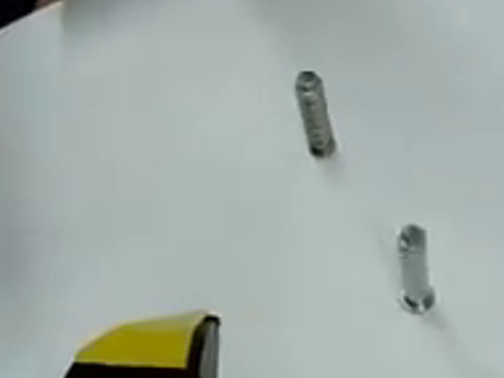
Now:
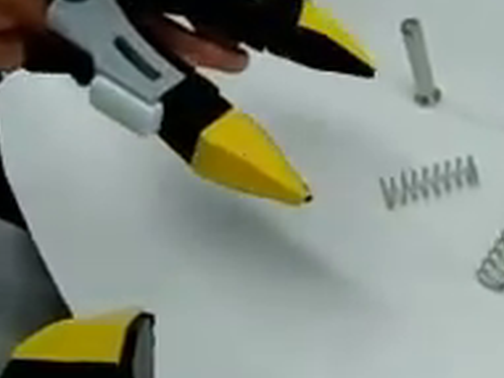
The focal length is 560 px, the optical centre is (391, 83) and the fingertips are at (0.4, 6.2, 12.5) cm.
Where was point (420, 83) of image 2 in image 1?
[411, 287]
